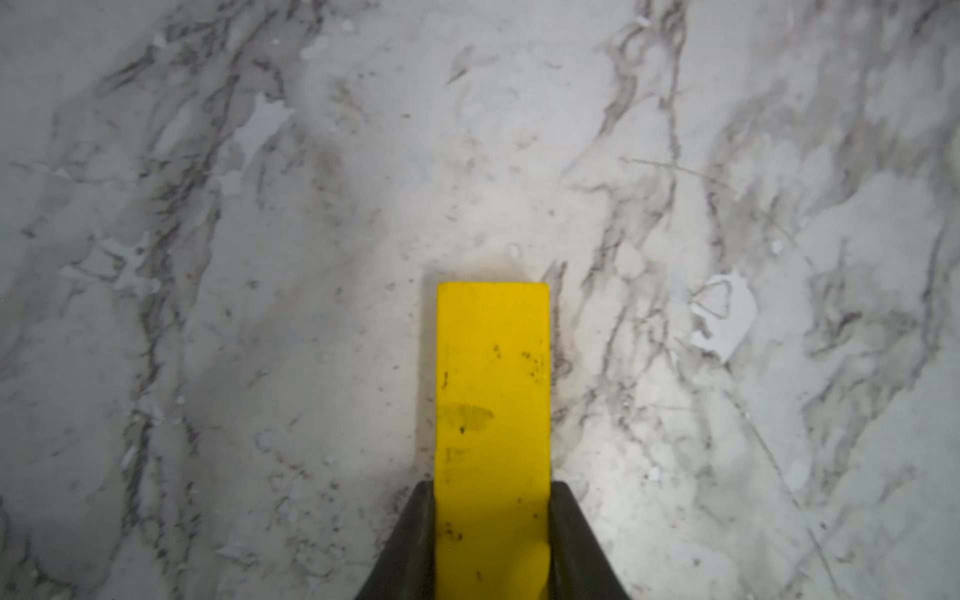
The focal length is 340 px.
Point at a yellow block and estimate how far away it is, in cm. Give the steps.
Position in the image: (491, 484)
Edge pixels: (436, 441), (548, 441)
Apparent size = 548 − 436 = 112 px
Actual size ≈ 2.7 cm
Distance = focal length × actual size / apparent size = 340 × 2.7 / 112 = 8.2 cm
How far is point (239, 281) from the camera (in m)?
0.10
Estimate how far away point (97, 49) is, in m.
0.10
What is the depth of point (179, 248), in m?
0.10
